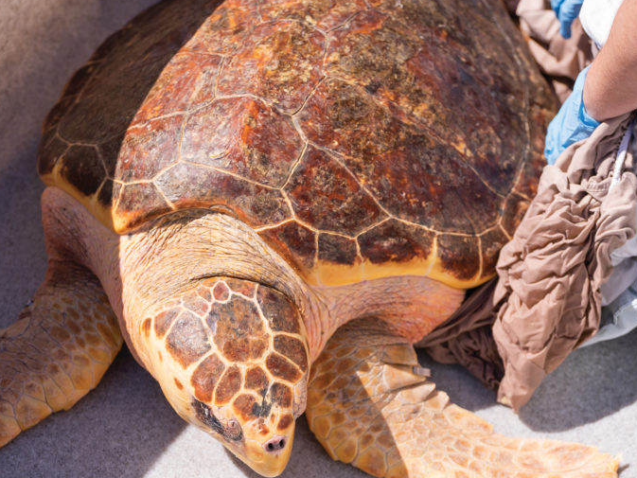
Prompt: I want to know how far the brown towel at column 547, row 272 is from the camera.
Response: 89.8 centimeters.

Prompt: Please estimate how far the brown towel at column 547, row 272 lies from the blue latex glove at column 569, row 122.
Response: 16.8 centimeters.

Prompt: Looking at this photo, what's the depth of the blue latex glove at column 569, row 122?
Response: 93.6 centimeters.

